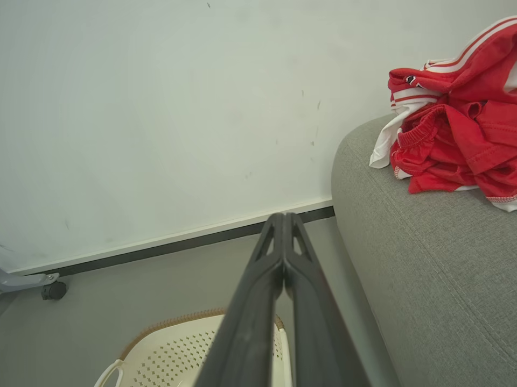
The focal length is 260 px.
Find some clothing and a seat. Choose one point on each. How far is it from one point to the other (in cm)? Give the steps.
Clothing: at (476, 128), depth ≈ 25.1 cm
Seat: at (460, 280), depth ≈ 23.6 cm
Difference across the image ≈ 14.6 cm
Depth difference = 25.1 - 23.6 = 1.5 cm
Straight-line distance = √(difference across the image² + depth difference²) = √(14.6² + 1.5²) = 14.7 cm
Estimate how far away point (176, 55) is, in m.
0.54
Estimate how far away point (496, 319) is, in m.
0.20
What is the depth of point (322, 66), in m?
0.57
